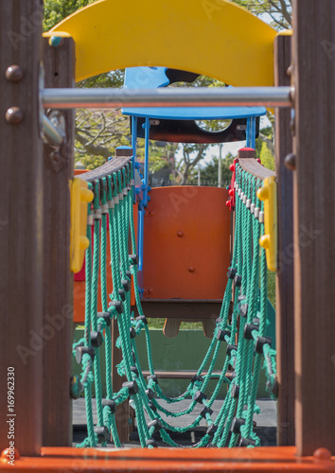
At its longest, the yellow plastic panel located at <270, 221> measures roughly 0.31 m.
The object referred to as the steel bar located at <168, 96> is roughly 0.76 m long.
